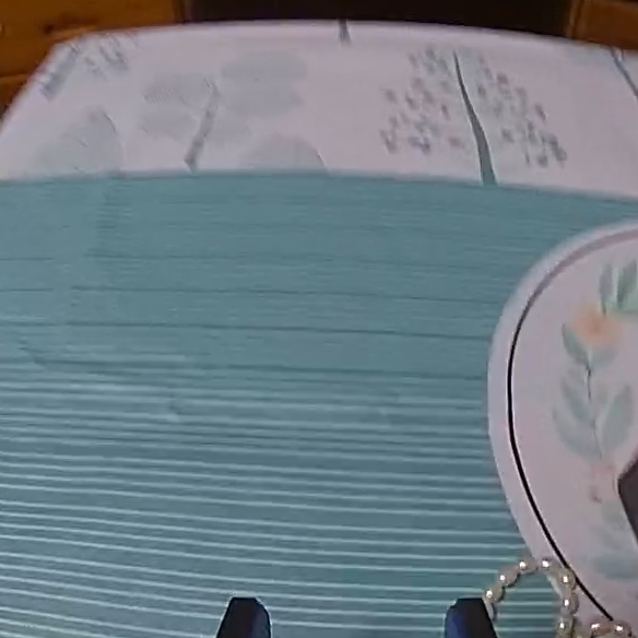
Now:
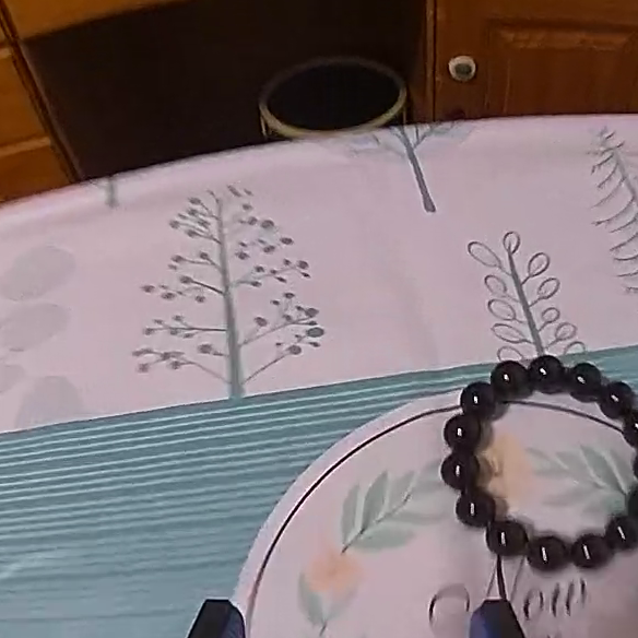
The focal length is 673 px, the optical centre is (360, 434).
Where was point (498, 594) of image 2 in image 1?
out of view
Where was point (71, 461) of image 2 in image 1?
[305, 201]
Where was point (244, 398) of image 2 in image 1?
[494, 183]
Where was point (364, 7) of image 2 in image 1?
[514, 2]
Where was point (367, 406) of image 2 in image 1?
[610, 213]
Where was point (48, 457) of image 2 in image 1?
[278, 195]
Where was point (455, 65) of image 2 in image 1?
hidden
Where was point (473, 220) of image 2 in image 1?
out of view
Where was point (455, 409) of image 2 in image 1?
out of view
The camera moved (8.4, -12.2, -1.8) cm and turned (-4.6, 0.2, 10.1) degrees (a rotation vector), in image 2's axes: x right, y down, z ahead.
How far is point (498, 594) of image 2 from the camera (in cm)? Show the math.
Match in image 1: out of view, so can't triangulate
Depth ≈ 23.7 cm
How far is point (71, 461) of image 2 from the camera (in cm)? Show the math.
Match in image 1: (305, 201)
Lens distortion: too large to triangulate
Depth ≈ 27.0 cm
